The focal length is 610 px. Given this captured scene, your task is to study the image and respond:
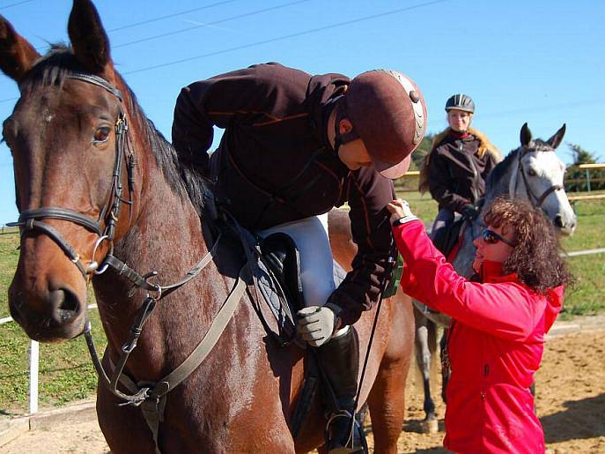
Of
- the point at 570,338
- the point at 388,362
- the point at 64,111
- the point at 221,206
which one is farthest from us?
the point at 570,338

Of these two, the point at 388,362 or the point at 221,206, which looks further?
the point at 388,362

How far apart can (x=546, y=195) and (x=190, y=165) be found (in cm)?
410

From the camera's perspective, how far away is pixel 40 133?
5.58 feet

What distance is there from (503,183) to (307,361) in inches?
153

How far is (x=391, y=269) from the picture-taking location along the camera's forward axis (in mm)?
2882

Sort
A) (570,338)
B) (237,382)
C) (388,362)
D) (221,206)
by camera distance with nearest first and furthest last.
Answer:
(237,382)
(221,206)
(388,362)
(570,338)

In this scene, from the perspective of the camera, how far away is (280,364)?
2.44 metres

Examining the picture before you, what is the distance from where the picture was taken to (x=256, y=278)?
8.13 ft

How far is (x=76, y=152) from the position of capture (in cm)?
173

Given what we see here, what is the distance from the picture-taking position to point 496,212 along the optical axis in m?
3.06

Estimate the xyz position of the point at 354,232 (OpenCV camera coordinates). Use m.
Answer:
(0.24, 0.02, 2.86)

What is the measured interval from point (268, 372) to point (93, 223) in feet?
3.18

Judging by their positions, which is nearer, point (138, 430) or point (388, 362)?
point (138, 430)

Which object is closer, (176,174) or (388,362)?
(176,174)

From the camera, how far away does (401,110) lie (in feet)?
7.46

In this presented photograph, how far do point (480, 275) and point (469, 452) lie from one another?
3.10ft

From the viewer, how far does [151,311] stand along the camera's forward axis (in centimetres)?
210

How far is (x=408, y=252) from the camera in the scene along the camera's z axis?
277 cm

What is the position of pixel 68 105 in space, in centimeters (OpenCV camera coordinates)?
(-67, -35, 175)

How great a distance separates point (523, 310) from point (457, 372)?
505mm

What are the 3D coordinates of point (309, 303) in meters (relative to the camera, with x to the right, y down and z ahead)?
(0.03, 0.34, 2.68)

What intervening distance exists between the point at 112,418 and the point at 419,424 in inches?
181
